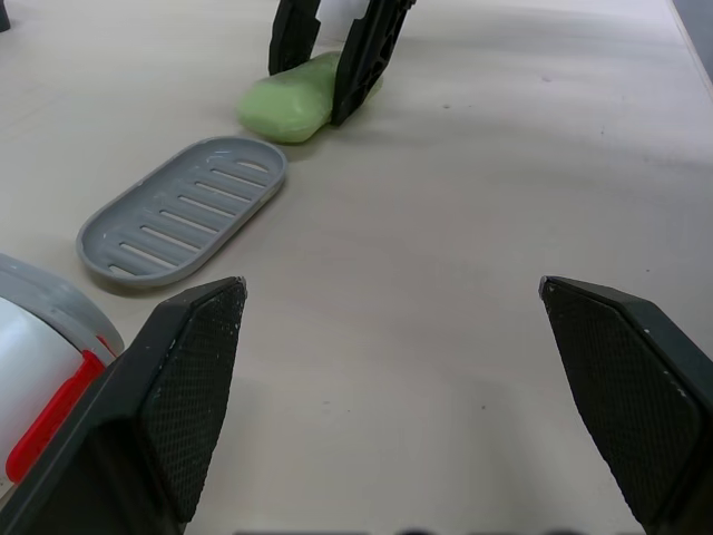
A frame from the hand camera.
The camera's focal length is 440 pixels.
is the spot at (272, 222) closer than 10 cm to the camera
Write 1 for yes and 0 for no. 0
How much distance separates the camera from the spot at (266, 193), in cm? Roughly 19.4 cm from the viewpoint.
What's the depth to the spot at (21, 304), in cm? 9.8 cm or so.
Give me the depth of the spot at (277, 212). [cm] Roughly 19.1 cm.
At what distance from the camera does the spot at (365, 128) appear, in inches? I'd say 9.5 in.
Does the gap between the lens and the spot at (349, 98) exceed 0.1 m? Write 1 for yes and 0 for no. 1
